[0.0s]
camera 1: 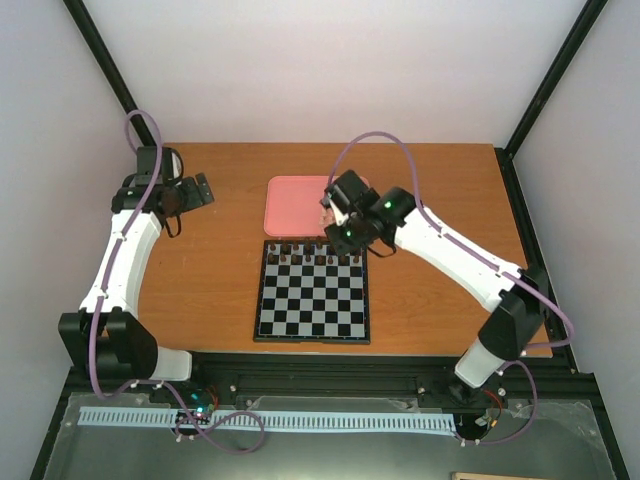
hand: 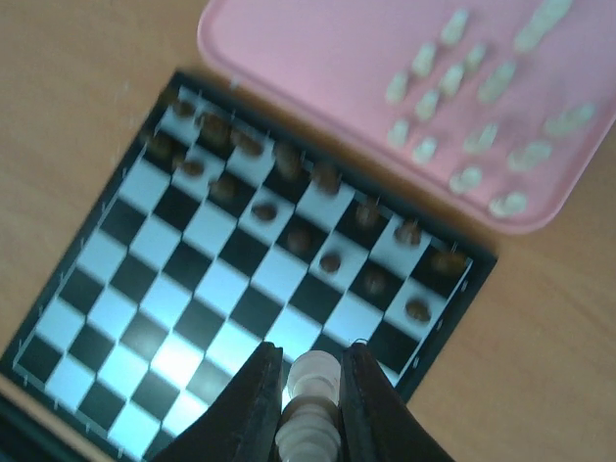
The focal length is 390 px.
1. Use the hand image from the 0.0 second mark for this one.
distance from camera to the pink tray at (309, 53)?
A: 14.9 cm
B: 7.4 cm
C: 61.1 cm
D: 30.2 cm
D
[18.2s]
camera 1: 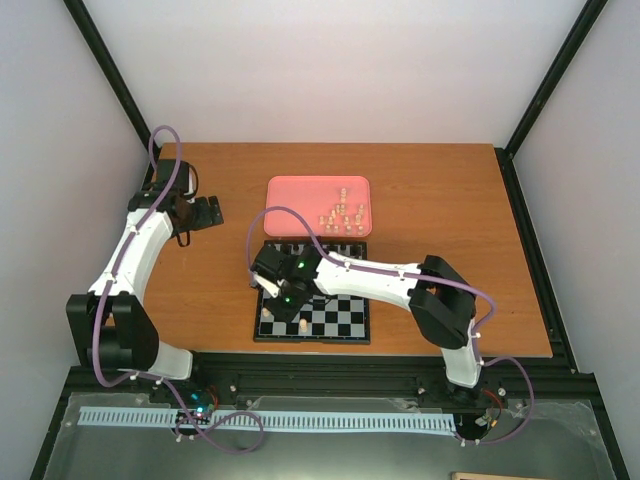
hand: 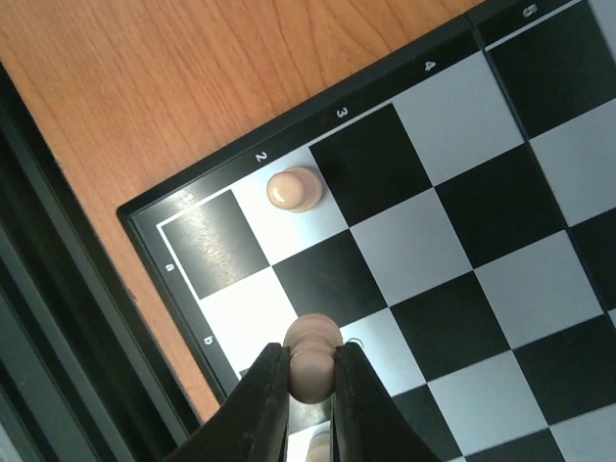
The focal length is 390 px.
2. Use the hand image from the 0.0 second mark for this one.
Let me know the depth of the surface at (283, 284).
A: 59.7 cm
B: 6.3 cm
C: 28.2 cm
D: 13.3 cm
C
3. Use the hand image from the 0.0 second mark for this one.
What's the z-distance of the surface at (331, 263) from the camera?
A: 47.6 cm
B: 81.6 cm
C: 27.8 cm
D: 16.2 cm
C
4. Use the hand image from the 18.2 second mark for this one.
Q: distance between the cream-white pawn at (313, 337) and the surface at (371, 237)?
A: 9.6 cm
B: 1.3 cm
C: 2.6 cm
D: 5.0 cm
D
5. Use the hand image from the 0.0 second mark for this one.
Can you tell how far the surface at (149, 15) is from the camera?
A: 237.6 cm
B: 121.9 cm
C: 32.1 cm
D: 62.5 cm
C
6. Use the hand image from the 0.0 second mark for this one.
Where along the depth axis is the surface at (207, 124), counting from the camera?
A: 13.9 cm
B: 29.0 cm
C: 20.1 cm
B
